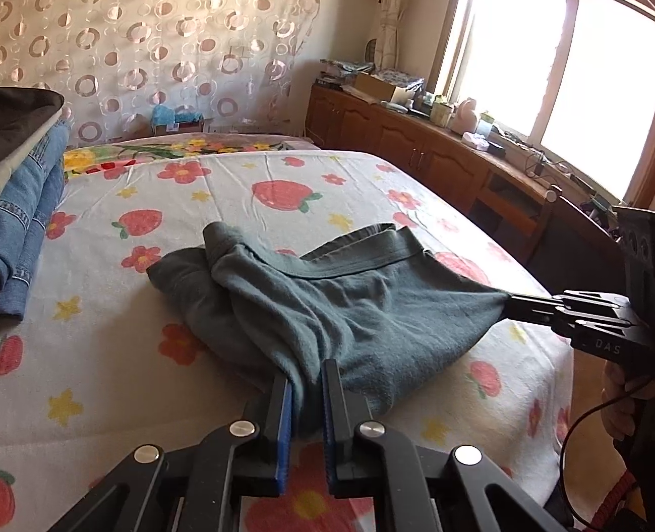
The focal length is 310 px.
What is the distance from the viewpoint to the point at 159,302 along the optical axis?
7.76 inches

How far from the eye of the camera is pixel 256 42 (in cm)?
160.8

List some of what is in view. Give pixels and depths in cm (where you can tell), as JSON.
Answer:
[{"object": "strawberry bedsheet", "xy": [88, 267], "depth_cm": 20.3}, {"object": "grey-green pants", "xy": [340, 308]}]

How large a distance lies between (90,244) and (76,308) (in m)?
0.079

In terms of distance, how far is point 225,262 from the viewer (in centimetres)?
15.6

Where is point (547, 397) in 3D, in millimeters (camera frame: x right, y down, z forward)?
(199, 109, 213)

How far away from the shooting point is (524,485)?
0.144 metres

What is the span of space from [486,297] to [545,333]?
0.508 feet

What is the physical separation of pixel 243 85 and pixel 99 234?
193.9cm

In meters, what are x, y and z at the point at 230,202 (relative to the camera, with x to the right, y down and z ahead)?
(-0.102, -0.069, 0.321)

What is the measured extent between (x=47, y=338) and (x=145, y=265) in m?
0.099

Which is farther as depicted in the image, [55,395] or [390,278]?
[390,278]

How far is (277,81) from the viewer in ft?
6.080

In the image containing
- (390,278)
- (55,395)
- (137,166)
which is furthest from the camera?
(137,166)

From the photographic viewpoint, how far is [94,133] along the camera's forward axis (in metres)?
1.402

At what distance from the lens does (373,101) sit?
166.8cm

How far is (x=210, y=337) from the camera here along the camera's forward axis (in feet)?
0.496

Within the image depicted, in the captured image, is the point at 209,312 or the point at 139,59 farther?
the point at 139,59
